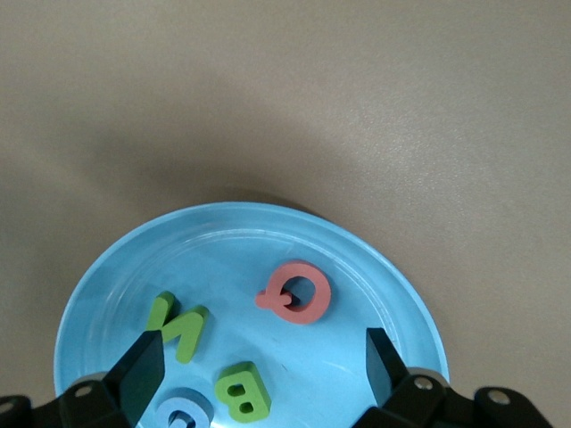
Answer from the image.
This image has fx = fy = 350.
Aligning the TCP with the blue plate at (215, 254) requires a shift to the left.
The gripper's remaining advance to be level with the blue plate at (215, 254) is 2.1 cm.
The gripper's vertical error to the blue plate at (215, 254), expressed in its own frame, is 3.7 cm up.
